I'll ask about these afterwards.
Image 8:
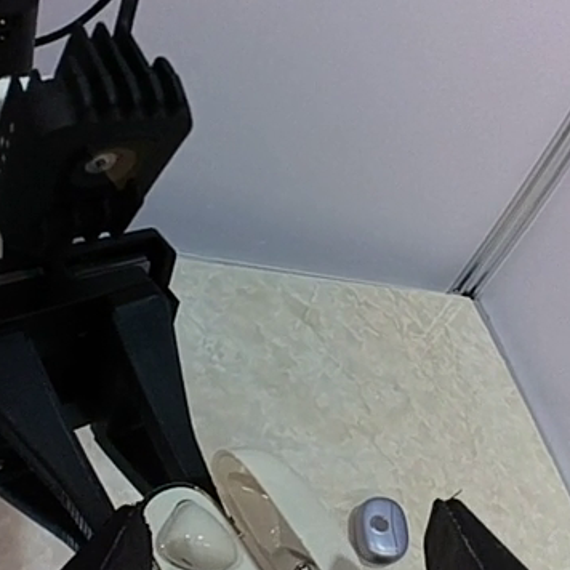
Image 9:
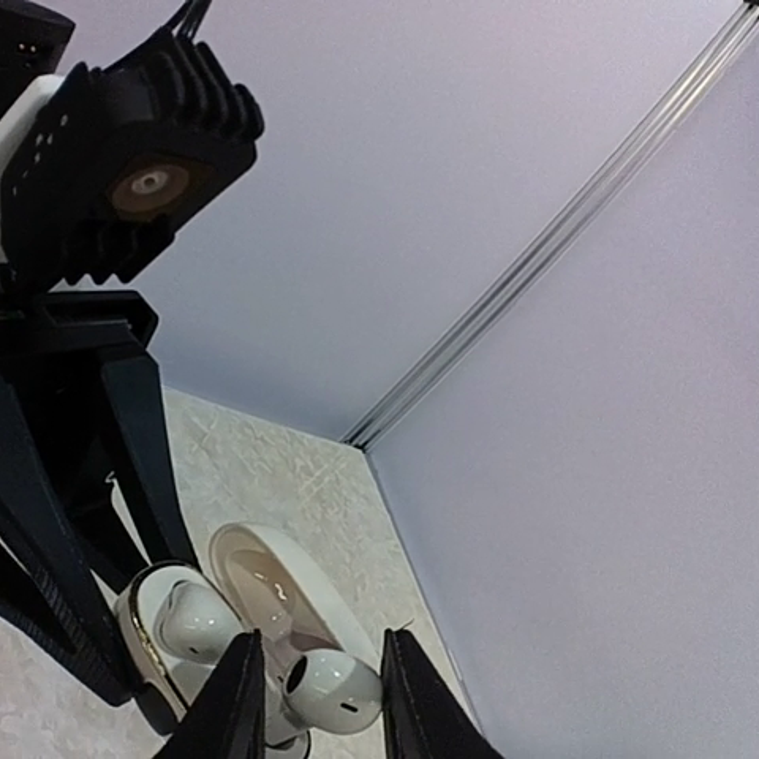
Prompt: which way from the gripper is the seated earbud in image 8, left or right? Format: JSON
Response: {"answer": "left"}

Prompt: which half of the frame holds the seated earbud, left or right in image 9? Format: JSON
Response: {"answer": "left"}

